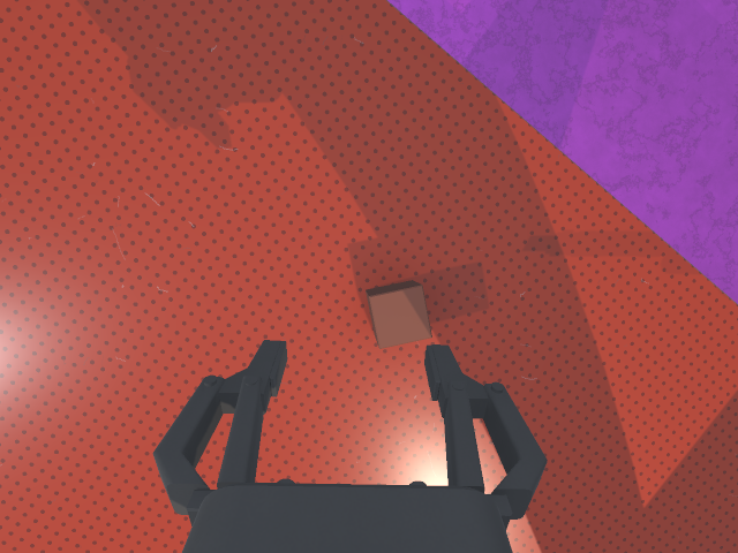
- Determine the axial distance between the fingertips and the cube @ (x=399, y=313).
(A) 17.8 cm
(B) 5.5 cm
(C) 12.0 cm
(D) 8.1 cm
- (D) 8.1 cm
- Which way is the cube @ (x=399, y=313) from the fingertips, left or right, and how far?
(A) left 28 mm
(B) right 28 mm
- (B) right 28 mm
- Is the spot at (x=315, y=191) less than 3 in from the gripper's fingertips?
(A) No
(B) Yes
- (A) No
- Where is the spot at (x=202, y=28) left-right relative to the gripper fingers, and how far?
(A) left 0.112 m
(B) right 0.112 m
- (A) left 0.112 m
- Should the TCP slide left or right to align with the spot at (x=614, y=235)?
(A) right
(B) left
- (A) right
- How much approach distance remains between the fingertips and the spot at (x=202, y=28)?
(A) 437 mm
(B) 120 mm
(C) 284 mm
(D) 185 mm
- (D) 185 mm
